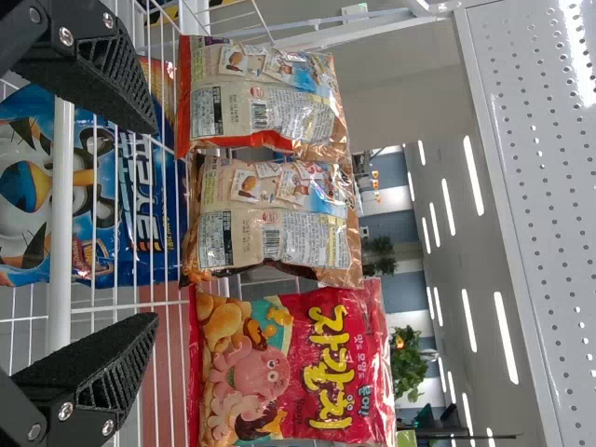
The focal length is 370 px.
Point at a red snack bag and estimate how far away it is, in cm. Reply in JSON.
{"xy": [289, 367], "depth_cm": 36.0}
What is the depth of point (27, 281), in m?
0.407
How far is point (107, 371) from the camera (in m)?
0.098
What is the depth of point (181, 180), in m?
0.450
